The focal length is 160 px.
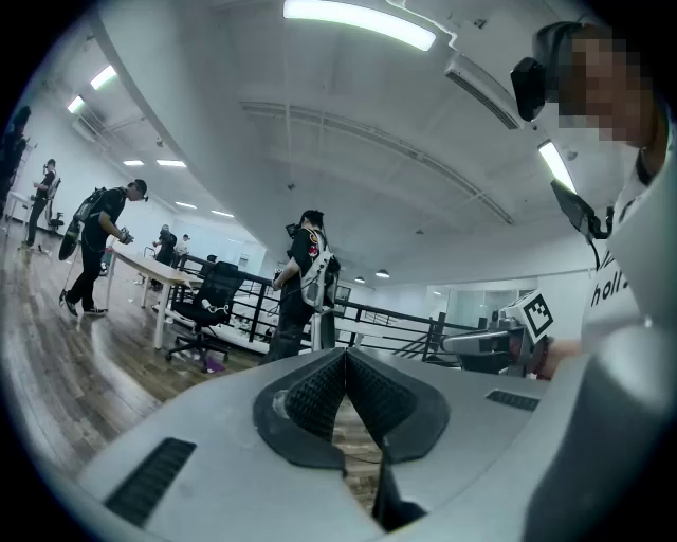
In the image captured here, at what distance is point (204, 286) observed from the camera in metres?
1.57

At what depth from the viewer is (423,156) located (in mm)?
2074

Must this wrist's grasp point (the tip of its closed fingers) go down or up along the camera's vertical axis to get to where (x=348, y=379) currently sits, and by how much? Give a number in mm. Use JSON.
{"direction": "down", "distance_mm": 20}

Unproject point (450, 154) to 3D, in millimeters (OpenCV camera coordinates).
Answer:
(1697, -1819, 1879)

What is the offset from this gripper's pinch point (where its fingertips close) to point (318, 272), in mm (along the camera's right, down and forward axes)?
(-162, -38, 987)

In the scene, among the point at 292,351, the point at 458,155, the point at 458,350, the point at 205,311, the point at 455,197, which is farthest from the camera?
the point at 455,197

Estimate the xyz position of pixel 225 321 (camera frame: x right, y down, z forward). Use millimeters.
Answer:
(-1236, 546, 1456)

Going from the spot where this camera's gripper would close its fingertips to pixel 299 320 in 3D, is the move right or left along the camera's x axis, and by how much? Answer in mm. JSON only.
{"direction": "left", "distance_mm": 309}

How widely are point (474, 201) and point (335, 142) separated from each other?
2.87 meters

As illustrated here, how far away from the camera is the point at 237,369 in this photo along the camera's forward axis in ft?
4.45

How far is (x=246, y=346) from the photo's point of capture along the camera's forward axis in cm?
183.7

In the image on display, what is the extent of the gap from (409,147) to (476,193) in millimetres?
1597

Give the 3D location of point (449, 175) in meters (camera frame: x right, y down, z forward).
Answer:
(1.898, -1.681, 2.260)

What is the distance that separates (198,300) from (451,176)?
13.641 ft

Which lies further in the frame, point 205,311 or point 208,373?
point 205,311

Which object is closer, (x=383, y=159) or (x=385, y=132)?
(x=385, y=132)

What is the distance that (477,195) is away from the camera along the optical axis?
2.33 m

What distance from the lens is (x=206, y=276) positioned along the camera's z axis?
164.9 cm

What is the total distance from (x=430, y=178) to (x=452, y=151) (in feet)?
2.12

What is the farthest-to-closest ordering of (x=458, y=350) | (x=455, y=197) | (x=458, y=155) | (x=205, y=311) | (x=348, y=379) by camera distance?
(x=455, y=197) > (x=458, y=155) > (x=205, y=311) > (x=458, y=350) > (x=348, y=379)

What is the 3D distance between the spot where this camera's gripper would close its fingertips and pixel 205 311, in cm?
189.7

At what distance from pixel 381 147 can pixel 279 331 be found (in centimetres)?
290.7

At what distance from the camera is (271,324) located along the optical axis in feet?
6.88

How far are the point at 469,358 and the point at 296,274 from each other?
106.5 centimetres

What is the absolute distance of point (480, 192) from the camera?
224.8 cm

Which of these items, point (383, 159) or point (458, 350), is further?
point (383, 159)

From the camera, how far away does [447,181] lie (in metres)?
2.37
